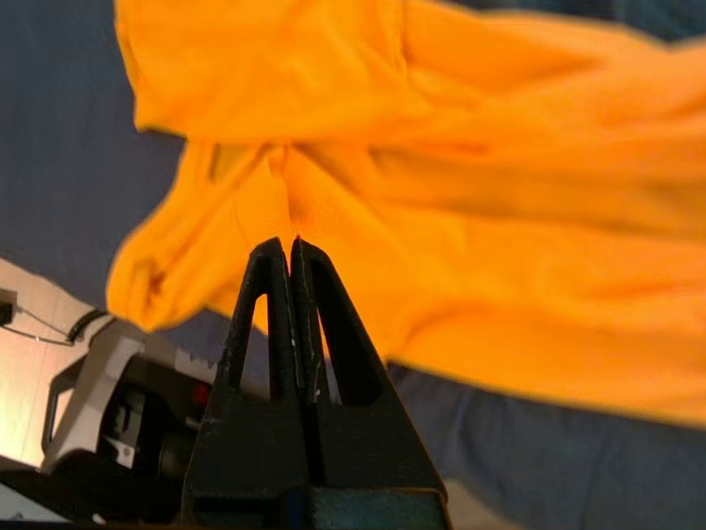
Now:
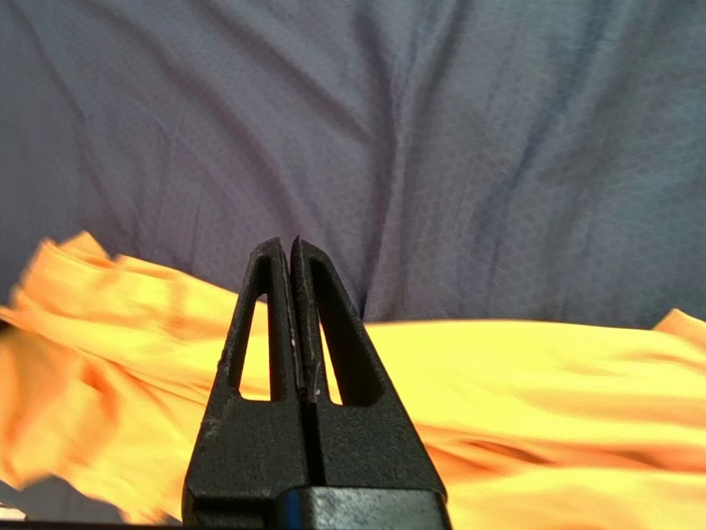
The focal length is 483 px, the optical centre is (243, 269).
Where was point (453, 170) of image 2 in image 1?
out of view
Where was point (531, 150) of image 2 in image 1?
out of view
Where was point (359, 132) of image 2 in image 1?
out of view
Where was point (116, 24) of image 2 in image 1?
out of view
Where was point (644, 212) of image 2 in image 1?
out of view
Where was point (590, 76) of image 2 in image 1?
out of view
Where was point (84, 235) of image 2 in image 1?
out of view
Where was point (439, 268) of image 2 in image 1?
out of view
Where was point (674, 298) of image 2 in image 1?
out of view
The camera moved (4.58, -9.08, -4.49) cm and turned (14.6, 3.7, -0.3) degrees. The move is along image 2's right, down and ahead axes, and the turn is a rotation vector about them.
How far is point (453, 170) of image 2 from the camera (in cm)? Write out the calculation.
In image 1: out of view, so can't triangulate
Depth by eye ≈ 34.4 cm
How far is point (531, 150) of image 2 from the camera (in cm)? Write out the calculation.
In image 1: out of view, so can't triangulate
Depth by eye ≈ 33.2 cm
